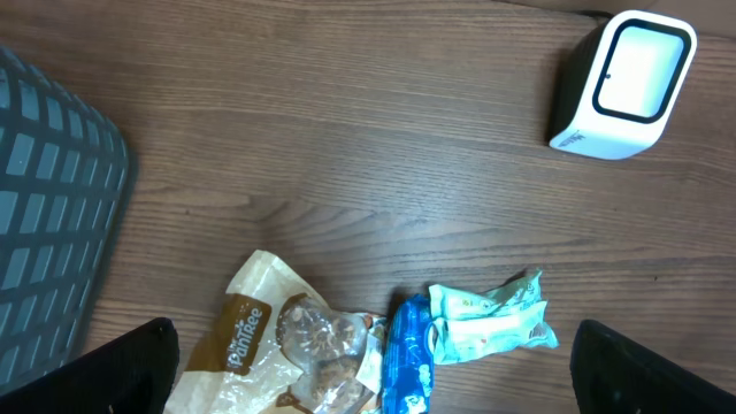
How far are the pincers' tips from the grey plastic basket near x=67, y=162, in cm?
~29.1 cm
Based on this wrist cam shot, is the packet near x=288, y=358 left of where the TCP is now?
yes
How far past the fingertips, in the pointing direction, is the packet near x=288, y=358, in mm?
~180 mm
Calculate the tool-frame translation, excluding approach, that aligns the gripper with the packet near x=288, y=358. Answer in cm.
7.7 cm left / 20.7 cm down
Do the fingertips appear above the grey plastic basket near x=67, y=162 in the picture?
no
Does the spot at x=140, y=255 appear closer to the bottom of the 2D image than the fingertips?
no
